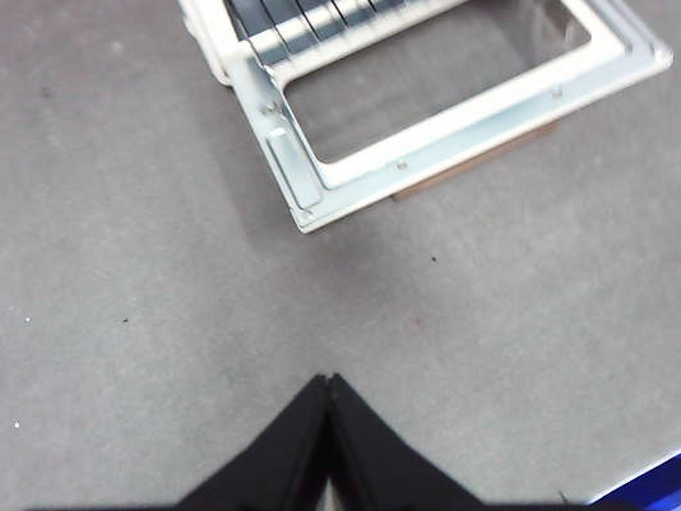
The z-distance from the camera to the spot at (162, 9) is 55.7 centimetres.
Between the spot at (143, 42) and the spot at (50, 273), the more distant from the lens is the spot at (143, 42).
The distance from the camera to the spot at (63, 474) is 40.2 centimetres.
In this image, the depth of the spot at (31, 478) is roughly 40.4 centimetres.
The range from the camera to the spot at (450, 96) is 48.0 centimetres.
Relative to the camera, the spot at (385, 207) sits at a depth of 45.0 centimetres.
